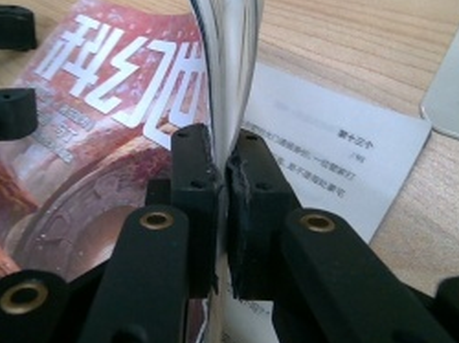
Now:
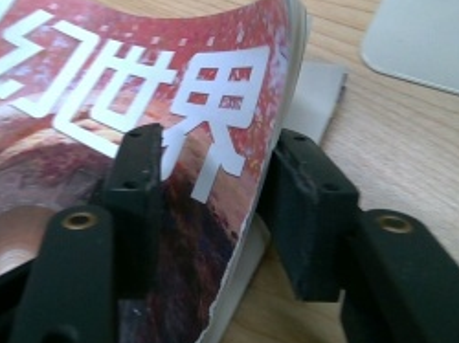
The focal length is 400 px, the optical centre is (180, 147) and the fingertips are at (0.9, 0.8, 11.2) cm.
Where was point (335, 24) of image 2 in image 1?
[397, 83]
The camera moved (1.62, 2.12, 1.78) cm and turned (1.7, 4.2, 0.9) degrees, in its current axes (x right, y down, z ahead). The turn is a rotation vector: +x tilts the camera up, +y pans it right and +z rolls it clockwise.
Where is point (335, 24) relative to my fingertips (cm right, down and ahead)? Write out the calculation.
Same point in image 1: (397, 83)
Lens distortion: small
Corrected for the turn = (397, 83) rotated by (-1.7, -4.2, -0.9) degrees = (359, 94)
Parallax in y = 94 - 24 = 70 px
Pixels from centre = 94 - 147 = -53 px
Depth = (focal length * move down - pixels from centre * move ahead) / parallax = (400 * 2.12 - (-53) * 1.78) / 70 = (848 - (-94.34)) / 70 = 942.34 / 70 = 13.5 cm
Right of the camera = (x - centre x) * depth / focal length = (335 - 180) * 13.5 / 400 = 5.2 cm
Down from the camera = (y - centre y) * depth / focal length = (24 - 147) * 13.5 / 400 = -4.2 cm
Offset = (right, down, depth) - fingertips = (5.2, -4.2, 13.5) - (0.9, 0.8, 11.2) = (4.3, -5.0, 2.3) cm
Between the fingers? no
